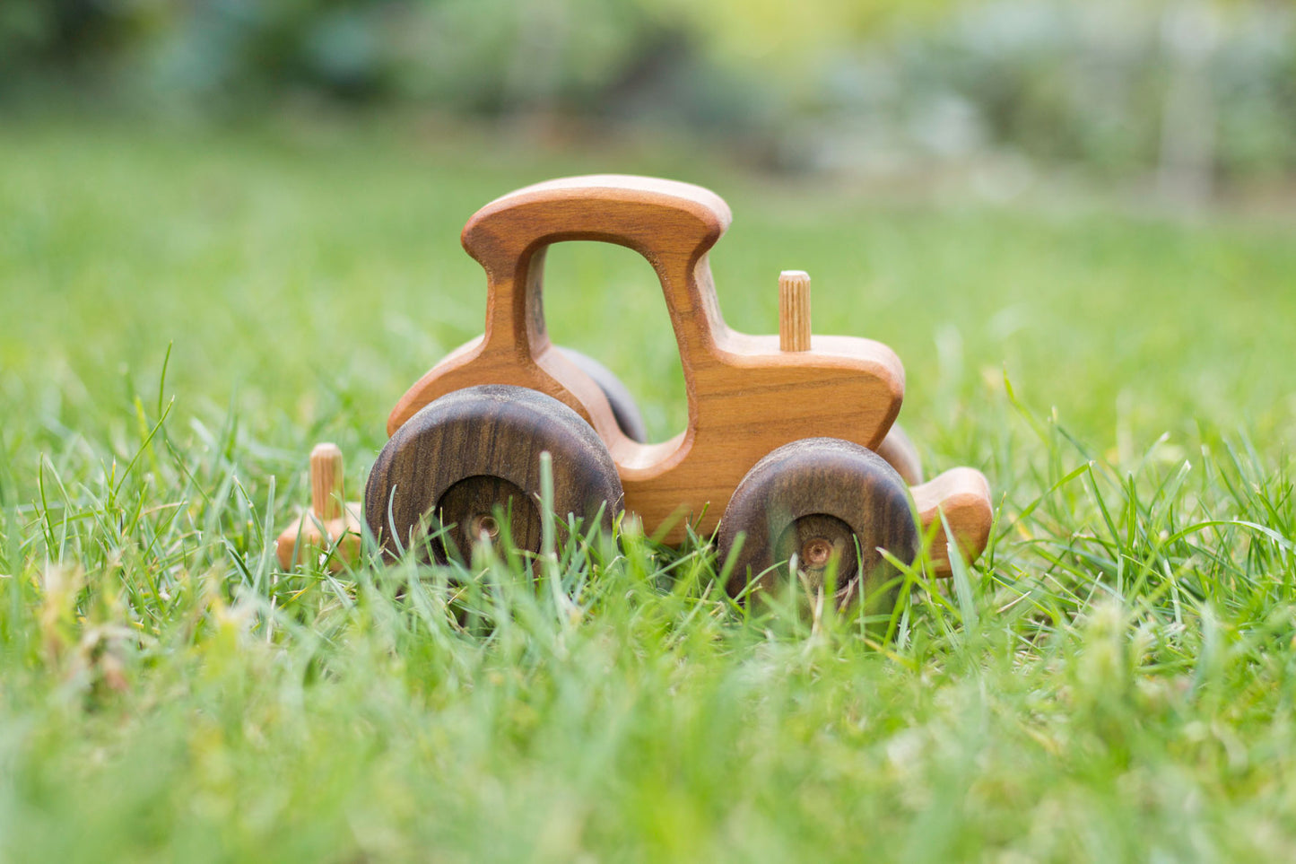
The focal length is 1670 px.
Question: The rear wheel at (486, 471), length end to end? No need to be exact. Tell me briefly.
Answer: My estimate is 7 centimeters.

Question: From this photo, how wide is the front wheel at (821, 521)? No need to be exact. Tell me briefly.
Answer: My estimate is 5 centimeters.

Question: the wooden toy tractor at (733, 450), width
No need to be exact. Tell me briefly.
Answer: That'd be about 9 centimeters.

Question: camera to the front wheel at (821, 521) distance pls
No need to be exact. Tell me briefly.
Answer: The depth is 46 centimeters.

Question: wondering how long the small wooden peg at (324, 517) is
No need to be exact. Tell me briefly.
Answer: It's about 3 centimeters long.

Question: What distance separates the small wooden peg at (324, 517) from the camera? No need to be exact. Tell me briefly.
Answer: Estimated at 51 centimeters.

Question: Can you estimate how far the front wheel at (821, 521) is from the wooden toy tractor at (733, 450)? No need to be exact. Tell me briefly.
Answer: It's about 4 centimeters.

